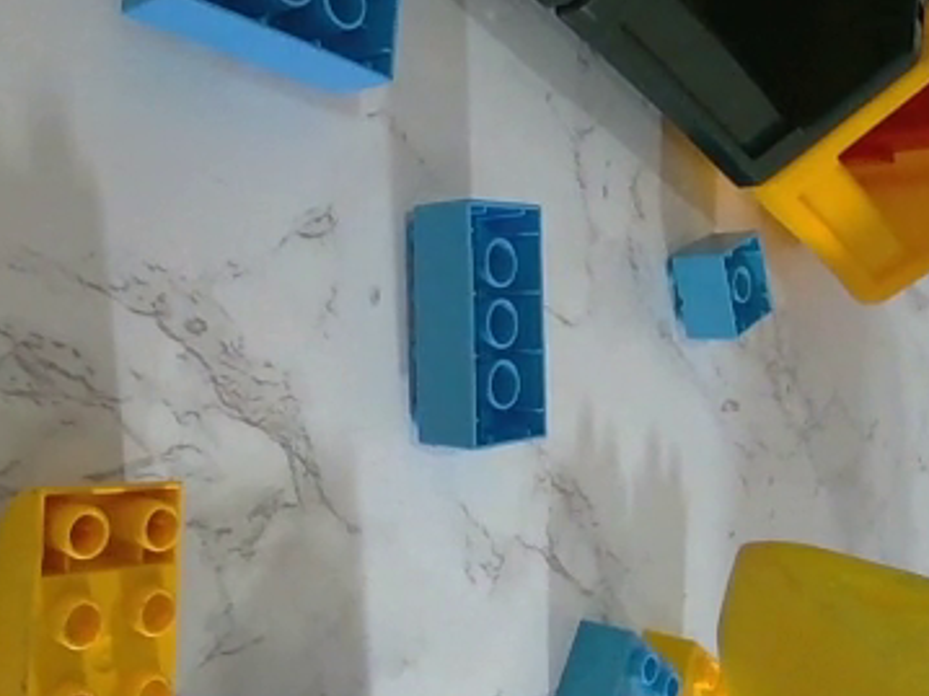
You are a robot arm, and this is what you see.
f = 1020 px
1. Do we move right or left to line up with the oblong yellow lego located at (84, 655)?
Left
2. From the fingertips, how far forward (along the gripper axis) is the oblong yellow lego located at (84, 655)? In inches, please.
2.3 in
